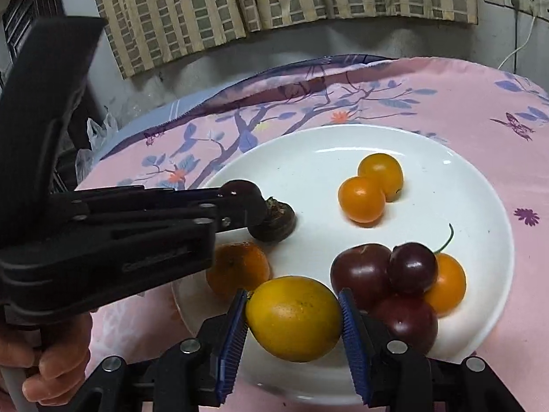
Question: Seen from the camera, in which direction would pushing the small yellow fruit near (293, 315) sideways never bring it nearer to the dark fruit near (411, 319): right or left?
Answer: left

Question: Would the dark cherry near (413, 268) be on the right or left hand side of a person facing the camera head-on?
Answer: left

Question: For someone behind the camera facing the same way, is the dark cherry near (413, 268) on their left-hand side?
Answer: no

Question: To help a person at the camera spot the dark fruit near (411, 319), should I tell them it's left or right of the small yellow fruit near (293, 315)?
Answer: right

